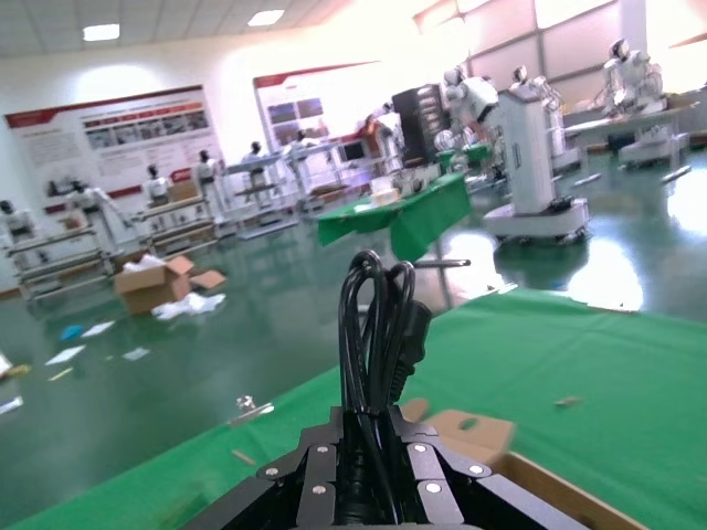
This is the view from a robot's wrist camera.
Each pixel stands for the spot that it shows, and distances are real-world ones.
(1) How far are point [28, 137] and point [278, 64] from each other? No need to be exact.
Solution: 4.5 m
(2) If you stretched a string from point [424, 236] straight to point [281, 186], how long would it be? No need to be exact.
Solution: 5.6 m
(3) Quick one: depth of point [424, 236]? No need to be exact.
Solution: 2.6 m
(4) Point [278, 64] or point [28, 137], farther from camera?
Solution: Point [278, 64]
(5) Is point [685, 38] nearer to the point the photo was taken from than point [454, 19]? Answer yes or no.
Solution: Yes
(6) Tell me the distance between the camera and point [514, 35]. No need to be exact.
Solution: 8.1 m
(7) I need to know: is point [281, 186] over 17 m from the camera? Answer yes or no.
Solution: No
